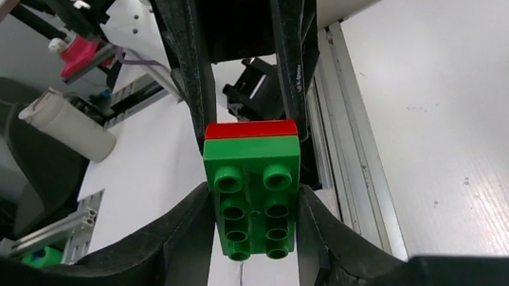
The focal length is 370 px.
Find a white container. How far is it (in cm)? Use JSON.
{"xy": [49, 114], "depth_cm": 76.8}
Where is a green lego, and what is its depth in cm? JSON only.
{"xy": [252, 170], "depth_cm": 12.3}
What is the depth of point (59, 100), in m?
0.789
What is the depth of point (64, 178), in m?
1.676
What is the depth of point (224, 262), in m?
0.527
